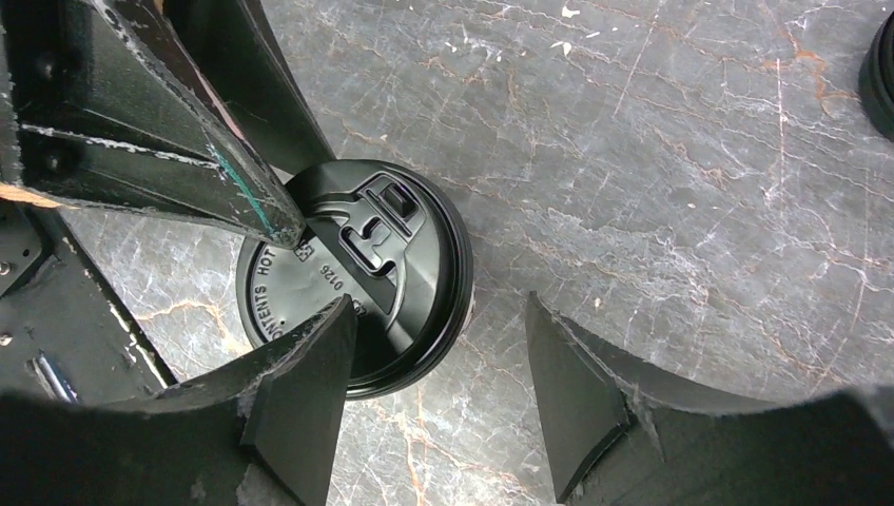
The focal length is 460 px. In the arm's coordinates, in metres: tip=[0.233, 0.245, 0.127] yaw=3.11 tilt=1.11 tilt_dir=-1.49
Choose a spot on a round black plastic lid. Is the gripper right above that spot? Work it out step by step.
Round black plastic lid: pixel (383, 252)
Where the gripper would land: (440, 305)
Offset right in the picture: about -0.020 m
Offset up in the picture: about 0.019 m
Picture right, in the arm's axes = (cos(yaw), sin(yaw)) = (cos(3.11), sin(3.11)) = (-1.000, 0.032)
Picture up, in the arm's axes = (-sin(yaw), cos(yaw)) = (-0.032, -1.000)
Move = offset right * picture right + offset up * picture up = -0.020 * (-1.000, 0.032) + 0.019 * (-0.032, -1.000) = (0.019, -0.020) m
Goal = tip + move = (0.233, 0.245) + (0.019, -0.020) = (0.252, 0.225) m
Distance to move = sqrt(0.019^2 + (-0.020)^2) = 0.028 m
Lined up (within 0.02 m)? 0.028 >= 0.02, so no
